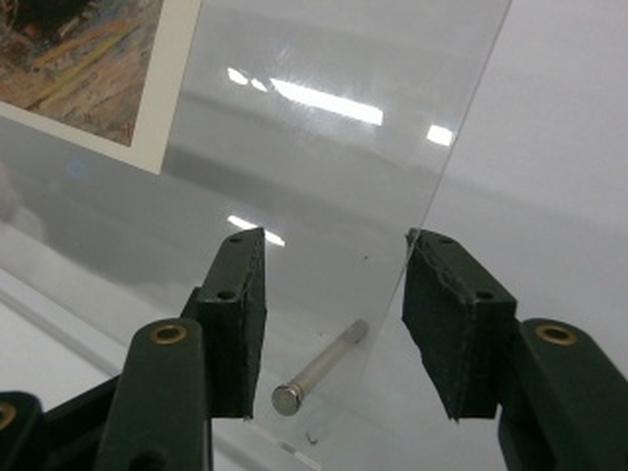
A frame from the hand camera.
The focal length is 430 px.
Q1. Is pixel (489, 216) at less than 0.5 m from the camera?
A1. Yes

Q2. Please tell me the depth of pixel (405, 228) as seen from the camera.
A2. ~0.197 m

